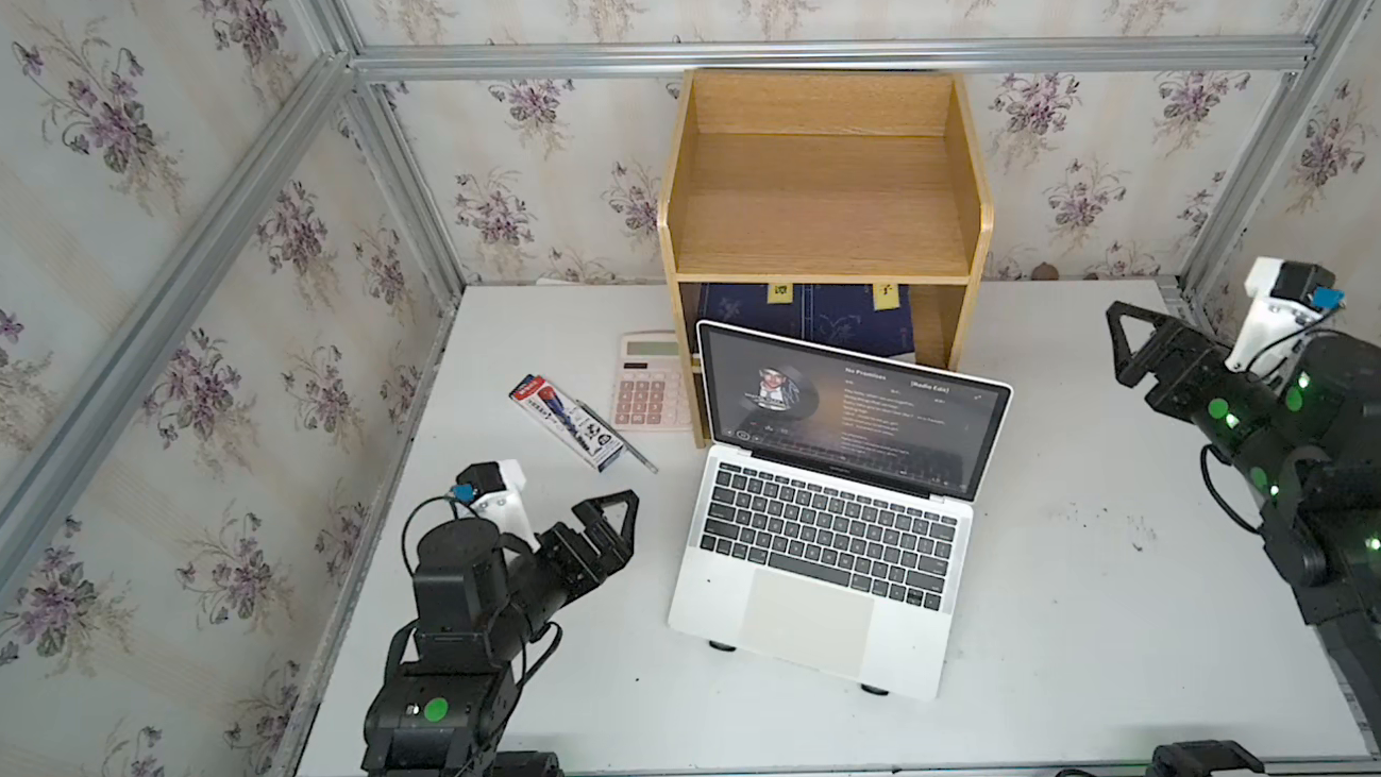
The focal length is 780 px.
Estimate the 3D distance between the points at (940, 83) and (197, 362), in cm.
81.9
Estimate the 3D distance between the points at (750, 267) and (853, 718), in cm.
48.7
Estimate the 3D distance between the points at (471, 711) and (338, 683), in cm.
45.8
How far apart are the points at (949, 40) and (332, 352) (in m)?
0.86
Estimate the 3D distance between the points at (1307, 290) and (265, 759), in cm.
107.7
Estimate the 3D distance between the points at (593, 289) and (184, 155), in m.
0.58
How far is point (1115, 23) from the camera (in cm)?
97.0
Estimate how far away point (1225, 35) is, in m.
0.97
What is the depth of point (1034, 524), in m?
0.96
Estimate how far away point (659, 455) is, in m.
1.03
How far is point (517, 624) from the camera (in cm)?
60.8
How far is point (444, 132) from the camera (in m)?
1.07
